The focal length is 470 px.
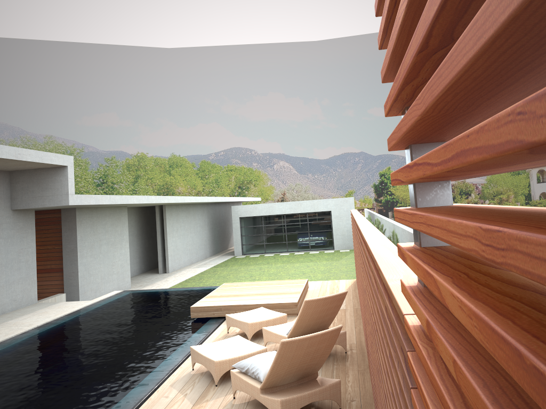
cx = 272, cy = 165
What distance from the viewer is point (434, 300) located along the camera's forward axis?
0.89 metres

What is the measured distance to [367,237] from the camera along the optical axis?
336cm

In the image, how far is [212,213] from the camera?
27969mm

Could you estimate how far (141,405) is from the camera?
511 centimetres

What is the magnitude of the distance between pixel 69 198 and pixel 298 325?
7.17m

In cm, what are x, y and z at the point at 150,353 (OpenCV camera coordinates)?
(-178, 275, 685)

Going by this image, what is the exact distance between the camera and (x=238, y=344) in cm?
602

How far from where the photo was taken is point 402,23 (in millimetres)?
773

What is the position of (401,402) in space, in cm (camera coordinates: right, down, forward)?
(39, 73, 144)

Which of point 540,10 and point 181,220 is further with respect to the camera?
point 181,220

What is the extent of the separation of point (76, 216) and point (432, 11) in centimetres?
1467

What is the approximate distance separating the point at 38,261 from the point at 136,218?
7067mm

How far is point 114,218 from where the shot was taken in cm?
1613

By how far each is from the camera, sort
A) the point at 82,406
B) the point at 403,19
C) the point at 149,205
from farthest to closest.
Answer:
1. the point at 149,205
2. the point at 82,406
3. the point at 403,19

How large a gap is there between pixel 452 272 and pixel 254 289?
969cm

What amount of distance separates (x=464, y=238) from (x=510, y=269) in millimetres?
128

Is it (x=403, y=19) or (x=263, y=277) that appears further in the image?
(x=263, y=277)

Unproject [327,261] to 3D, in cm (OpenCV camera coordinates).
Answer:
(240, 425, 2067)

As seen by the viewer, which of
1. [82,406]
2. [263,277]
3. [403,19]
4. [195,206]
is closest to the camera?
[403,19]

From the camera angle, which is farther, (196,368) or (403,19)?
(196,368)

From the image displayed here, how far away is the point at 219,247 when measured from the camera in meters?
28.8

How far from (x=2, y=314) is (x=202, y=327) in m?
5.48

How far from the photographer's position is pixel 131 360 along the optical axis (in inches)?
259
